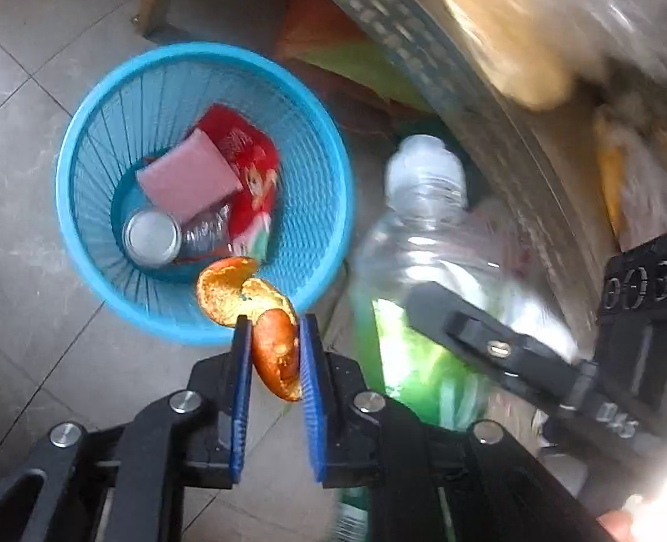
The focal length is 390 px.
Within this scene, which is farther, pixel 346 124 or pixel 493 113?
pixel 346 124

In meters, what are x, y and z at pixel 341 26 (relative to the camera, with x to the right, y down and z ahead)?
(0.022, -0.311, 0.426)

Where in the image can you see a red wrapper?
(248, 154)

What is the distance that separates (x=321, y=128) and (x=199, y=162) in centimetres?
14.9

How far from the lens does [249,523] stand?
52.6 cm

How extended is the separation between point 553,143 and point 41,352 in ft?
1.96

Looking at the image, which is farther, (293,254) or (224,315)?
(293,254)

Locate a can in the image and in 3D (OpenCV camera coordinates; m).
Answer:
(152, 238), at (-0.188, -0.032, 0.372)

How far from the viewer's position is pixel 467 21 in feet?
0.68

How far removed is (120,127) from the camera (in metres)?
0.30

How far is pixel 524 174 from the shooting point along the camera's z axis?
0.892 ft

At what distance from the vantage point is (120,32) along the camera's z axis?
407mm

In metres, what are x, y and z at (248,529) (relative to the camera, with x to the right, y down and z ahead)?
(-0.120, 0.430, 0.525)

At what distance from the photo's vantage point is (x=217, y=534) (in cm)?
49.8

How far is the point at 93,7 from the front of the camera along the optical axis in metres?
0.38

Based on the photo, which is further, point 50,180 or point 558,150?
point 50,180

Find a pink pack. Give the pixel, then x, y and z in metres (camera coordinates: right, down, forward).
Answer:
[186,182], at (-0.158, -0.096, 0.389)

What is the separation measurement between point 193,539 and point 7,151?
63.2 centimetres

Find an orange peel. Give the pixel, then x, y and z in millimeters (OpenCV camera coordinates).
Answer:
(264, 329), at (-21, 18, 116)

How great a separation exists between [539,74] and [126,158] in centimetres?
38.2

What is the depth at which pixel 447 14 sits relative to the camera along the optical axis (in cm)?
21.2

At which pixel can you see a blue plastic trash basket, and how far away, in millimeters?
[320, 166], 342 millimeters
